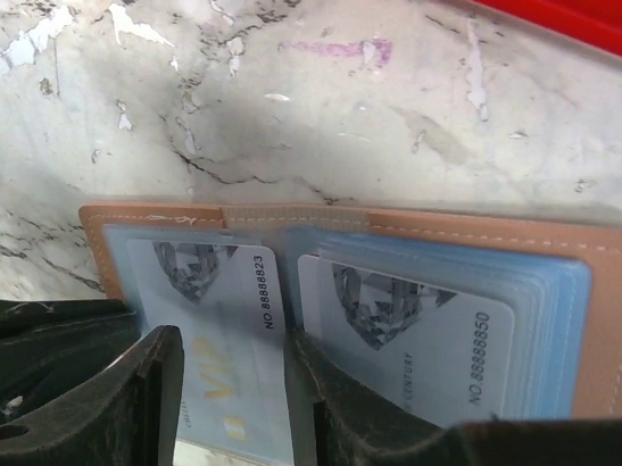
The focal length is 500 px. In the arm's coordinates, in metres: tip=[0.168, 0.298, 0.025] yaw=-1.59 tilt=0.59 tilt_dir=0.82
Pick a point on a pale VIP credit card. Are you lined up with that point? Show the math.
Pale VIP credit card: at (415, 335)
Going straight down, the gripper lands at: (247, 321)
Gap right in the picture ≈ 0.052 m
Gap up in the picture ≈ 0.015 m (as if seen from straight overhead; perspective puts the point's pixel below the landing spot)
Picture right, in the arm's axes = (cos(yaw), sin(yaw)) = (cos(-1.59), sin(-1.59)) = (-0.019, -1.000)
Picture up, in the arm's axes = (-sin(yaw), cos(yaw)) = (1.000, -0.019)
Move = gap right × picture right + gap up × picture up = 0.052 × (-0.019, -1.000) + 0.015 × (1.000, -0.019) = (0.014, -0.052) m
Target = tip + move = (0.168, 0.298) + (0.014, -0.052) = (0.182, 0.246) m
Length of the move = √(0.014² + (-0.052)²) = 0.054 m
Lined up (within 0.02 m)? 0.054 ≥ 0.02, so no
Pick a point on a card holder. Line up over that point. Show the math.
Card holder: at (573, 277)
Going straight down, the gripper lands at: (247, 321)
Gap right in the picture ≈ 0.081 m
Gap up in the picture ≈ 0.038 m
Picture right, in the arm's axes = (cos(yaw), sin(yaw)) = (cos(-1.59), sin(-1.59)) = (-0.019, -1.000)
Picture up, in the arm's axes = (-sin(yaw), cos(yaw)) = (1.000, -0.019)
Move = gap right × picture right + gap up × picture up = 0.081 × (-0.019, -1.000) + 0.038 × (1.000, -0.019) = (0.036, -0.082) m
Target = tip + move = (0.168, 0.298) + (0.036, -0.082) = (0.204, 0.216) m
Length of the move = √(0.036² + (-0.082)²) = 0.090 m
Lined up before moving (within 0.02 m)? 0.090 ≥ 0.02, so no
